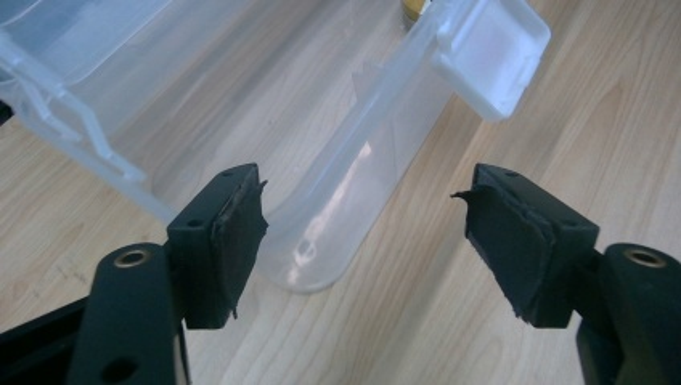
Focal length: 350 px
* **the bin located at 322,241 / the latch located at 490,61 distance:** 14 centimetres.
* **farther of the latch located at 490,61 and the bin located at 322,241:** The bin.
* **sensor-to-spot at 76,222 distance:** 27 centimetres.
